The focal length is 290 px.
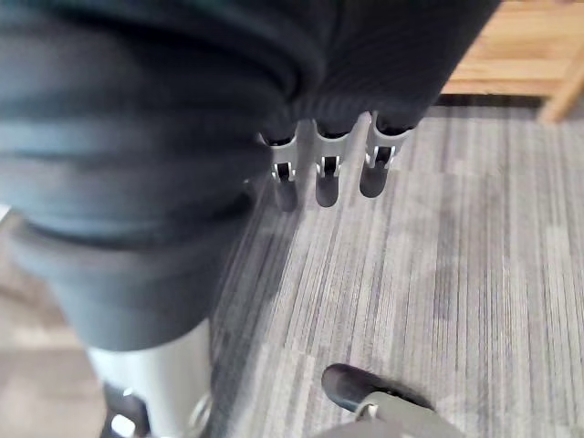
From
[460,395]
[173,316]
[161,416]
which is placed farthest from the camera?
[460,395]

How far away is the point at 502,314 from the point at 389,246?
23.9 centimetres

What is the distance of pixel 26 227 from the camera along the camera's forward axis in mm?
67

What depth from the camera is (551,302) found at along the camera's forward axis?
0.547 metres

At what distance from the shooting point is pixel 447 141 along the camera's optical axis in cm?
70.2

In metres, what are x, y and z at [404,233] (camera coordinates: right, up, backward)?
(0.283, 0.000, -0.645)

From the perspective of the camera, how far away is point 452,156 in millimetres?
688

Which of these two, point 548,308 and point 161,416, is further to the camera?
point 548,308

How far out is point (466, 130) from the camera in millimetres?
703

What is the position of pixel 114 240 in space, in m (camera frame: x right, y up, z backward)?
(-0.035, -0.002, -0.062)

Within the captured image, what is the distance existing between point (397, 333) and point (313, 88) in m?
0.600

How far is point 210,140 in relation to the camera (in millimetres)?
60

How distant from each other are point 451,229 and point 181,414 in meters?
0.648

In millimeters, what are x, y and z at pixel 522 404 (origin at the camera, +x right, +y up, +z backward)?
(421, -296, -492)

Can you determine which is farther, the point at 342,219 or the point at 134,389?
the point at 342,219

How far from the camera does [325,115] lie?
8.1 cm

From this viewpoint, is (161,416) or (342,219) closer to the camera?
(161,416)

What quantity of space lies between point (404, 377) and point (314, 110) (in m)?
0.603

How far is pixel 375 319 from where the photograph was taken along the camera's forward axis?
59.0 centimetres

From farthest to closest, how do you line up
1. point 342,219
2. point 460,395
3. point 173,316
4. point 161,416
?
point 342,219, point 460,395, point 161,416, point 173,316

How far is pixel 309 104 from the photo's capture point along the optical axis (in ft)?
0.252

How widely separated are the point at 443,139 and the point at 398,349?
50.7cm

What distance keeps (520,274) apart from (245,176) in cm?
70.7
